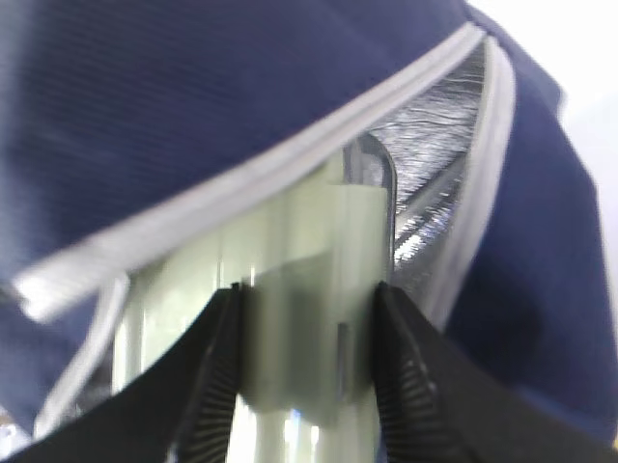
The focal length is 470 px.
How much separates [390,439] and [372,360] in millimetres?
18

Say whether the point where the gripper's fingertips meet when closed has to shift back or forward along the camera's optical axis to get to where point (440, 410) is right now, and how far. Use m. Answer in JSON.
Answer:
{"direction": "back", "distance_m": 0.053}

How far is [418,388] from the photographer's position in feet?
0.247

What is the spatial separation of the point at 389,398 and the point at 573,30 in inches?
13.87

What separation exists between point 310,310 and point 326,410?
22mm

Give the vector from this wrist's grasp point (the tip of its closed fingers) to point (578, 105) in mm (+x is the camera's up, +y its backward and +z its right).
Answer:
(100, -209, 186)

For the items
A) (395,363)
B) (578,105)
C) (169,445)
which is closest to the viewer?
(169,445)

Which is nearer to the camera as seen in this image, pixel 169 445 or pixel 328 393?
pixel 169 445

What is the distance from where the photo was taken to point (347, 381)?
0.332 ft

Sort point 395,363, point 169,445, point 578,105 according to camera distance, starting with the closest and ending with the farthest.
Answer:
point 169,445
point 395,363
point 578,105

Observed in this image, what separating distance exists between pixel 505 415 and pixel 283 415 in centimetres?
5.2

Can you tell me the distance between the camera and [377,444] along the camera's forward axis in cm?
11.1

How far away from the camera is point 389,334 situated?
0.094 metres

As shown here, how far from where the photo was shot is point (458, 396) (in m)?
0.071

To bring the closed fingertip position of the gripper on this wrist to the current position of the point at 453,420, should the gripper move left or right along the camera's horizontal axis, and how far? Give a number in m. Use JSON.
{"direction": "right", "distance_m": 0.020}

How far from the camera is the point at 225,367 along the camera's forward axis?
0.089 m

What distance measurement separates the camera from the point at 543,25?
0.367 m

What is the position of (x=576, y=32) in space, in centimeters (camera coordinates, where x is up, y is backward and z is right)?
(13.2, -34.6, 19.3)

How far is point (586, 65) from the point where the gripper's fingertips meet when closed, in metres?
0.316

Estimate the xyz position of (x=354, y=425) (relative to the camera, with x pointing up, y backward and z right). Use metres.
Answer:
(-0.046, -0.103, 0.009)

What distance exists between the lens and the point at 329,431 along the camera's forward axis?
0.331ft

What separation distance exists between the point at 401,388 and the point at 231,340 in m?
0.034

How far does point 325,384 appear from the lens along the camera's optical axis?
100 millimetres

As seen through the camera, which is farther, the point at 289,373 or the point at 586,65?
the point at 586,65

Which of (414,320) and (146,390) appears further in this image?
(414,320)

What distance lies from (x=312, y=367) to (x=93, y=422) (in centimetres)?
4.6

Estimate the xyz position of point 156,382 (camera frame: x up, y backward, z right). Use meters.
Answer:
(-0.027, -0.075, -0.024)
